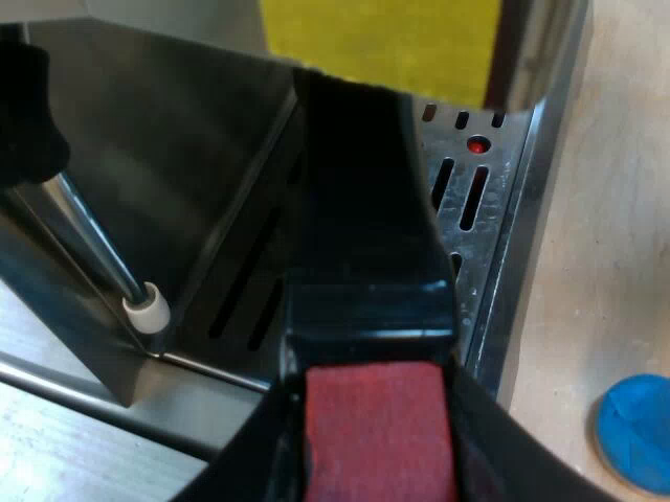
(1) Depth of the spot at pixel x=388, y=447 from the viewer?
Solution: 8.9cm
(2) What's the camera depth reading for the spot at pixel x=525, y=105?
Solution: 7.5cm
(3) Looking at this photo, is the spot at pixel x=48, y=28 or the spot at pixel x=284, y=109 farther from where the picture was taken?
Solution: the spot at pixel x=284, y=109
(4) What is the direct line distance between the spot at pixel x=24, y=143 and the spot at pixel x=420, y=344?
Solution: 9.9cm
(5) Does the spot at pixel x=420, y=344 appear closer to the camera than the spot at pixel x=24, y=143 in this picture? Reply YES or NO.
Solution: YES
